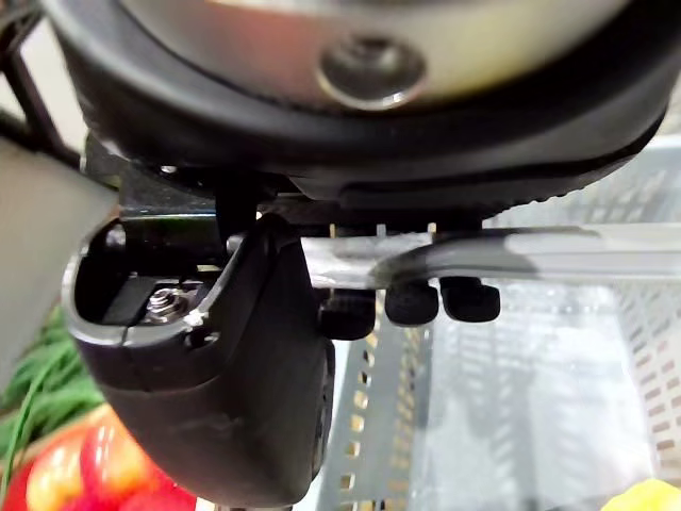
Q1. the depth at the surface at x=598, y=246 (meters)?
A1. approximately 0.084 meters

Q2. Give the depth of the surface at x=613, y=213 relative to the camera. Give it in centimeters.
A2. approximately 29.6 centimeters

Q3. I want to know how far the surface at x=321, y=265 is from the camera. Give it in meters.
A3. approximately 0.107 meters

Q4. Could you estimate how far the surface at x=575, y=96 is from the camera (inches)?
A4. approximately 1.9 inches

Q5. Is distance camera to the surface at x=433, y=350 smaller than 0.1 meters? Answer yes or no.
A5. no

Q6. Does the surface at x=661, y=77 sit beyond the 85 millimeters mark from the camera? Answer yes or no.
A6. no

